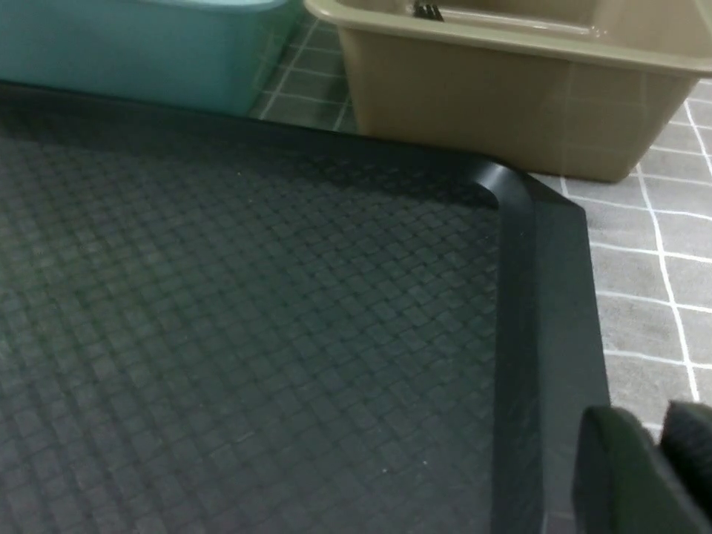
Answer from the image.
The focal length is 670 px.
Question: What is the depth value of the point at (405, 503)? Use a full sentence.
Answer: The photo places the point at (405, 503) at a depth of 23.5 centimetres.

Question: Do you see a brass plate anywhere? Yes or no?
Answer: No.

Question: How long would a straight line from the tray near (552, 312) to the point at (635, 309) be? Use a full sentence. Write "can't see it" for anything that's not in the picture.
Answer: The segment joining the tray near (552, 312) and the point at (635, 309) has a length of 7.3 centimetres.

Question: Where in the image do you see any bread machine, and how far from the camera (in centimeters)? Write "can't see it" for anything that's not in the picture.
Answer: can't see it

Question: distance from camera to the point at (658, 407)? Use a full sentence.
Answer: From the viewpoint of this photo, the point at (658, 407) is 27.6 centimetres away.

